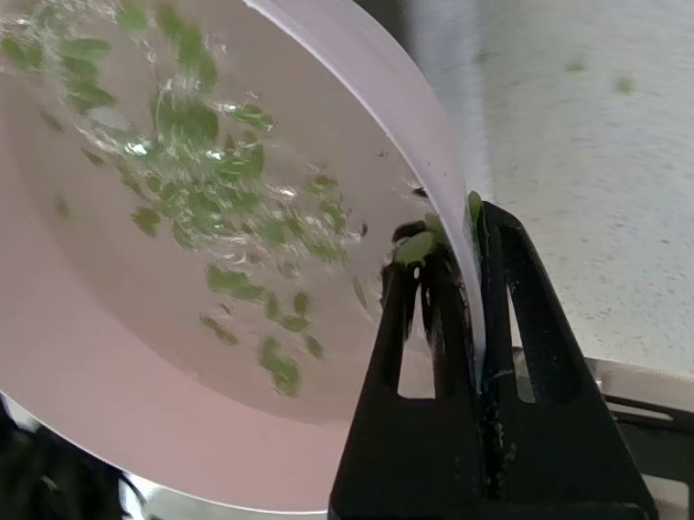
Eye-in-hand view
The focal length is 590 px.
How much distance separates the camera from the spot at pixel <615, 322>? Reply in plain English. Along the camera's viewing axis, the spot at pixel <615, 322> is 400 millimeters out.
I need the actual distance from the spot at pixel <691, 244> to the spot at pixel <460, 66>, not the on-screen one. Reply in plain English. Measured in 3D, the distance from the spot at pixel <691, 244> to the spot at pixel <460, 66> is 182 millimeters.
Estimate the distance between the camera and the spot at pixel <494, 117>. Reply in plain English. The distance between the lens and the spot at pixel <494, 117> is 371 millimeters.
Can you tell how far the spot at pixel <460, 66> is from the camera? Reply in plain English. The spot at pixel <460, 66> has a depth from the camera of 362 millimeters.
